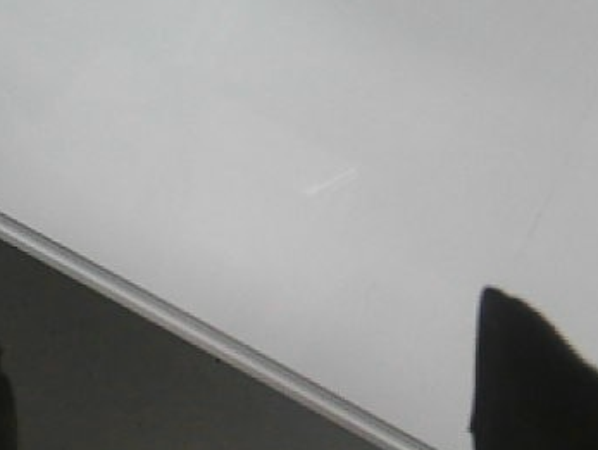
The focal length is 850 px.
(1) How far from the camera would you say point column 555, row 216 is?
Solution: 381 mm
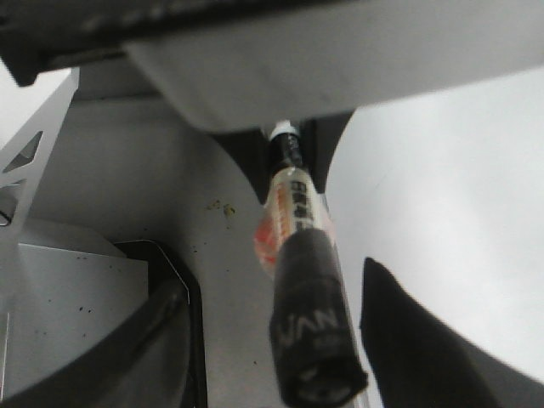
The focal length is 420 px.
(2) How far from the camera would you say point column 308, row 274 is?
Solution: 100 mm
